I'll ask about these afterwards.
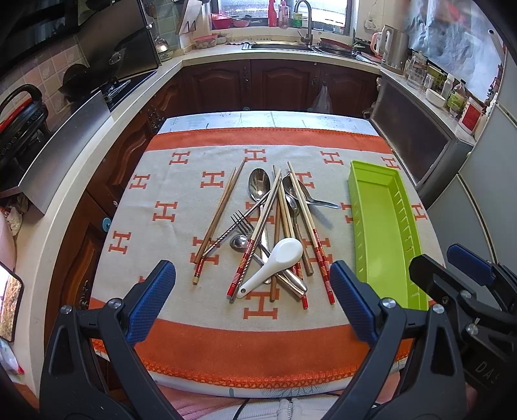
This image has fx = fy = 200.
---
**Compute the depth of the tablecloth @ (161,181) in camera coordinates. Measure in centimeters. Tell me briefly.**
About 38.9 centimeters from the camera.

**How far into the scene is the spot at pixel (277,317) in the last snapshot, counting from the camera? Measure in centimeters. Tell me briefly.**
Maybe 23.5 centimeters.

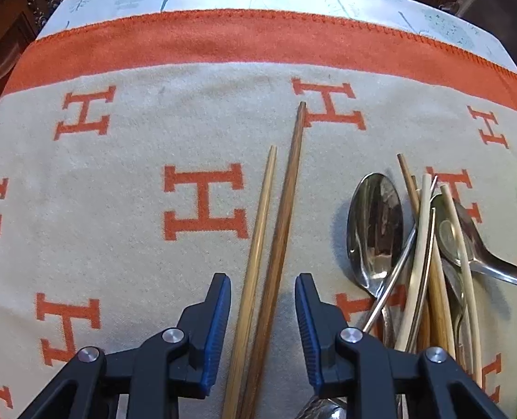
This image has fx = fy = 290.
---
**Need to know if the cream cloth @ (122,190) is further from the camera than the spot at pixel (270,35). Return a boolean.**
False

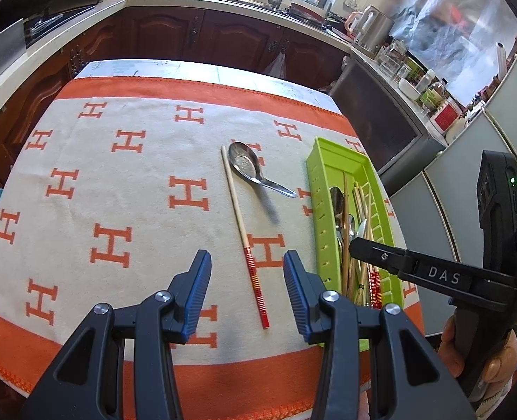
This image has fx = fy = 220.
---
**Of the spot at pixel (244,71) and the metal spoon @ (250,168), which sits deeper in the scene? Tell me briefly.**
Looks like the spot at pixel (244,71).

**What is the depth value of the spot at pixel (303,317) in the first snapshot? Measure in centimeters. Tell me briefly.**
Estimated at 23.3 centimeters.

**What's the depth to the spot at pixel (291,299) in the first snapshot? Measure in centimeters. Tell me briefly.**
About 24.9 centimeters.

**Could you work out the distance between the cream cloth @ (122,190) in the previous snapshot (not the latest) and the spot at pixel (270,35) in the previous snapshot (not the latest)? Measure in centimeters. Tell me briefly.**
roughly 16.6 centimeters

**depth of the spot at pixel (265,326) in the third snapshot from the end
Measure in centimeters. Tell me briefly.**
Roughly 22.8 centimeters from the viewpoint.

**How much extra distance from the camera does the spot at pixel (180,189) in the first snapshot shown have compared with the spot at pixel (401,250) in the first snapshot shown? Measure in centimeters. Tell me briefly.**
About 9.8 centimeters.

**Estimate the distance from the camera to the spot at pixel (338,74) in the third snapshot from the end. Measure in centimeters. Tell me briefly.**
82.9 centimeters, roughly.

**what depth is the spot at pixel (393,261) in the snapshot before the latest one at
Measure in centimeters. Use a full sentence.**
The camera is 14.2 centimeters from the spot at pixel (393,261) in the snapshot before the latest one.

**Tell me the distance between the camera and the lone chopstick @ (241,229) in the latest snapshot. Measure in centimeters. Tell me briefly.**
Approximately 24.2 centimeters.

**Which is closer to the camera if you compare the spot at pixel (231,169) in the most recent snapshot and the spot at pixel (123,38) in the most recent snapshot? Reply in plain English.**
Should be the spot at pixel (231,169) in the most recent snapshot.

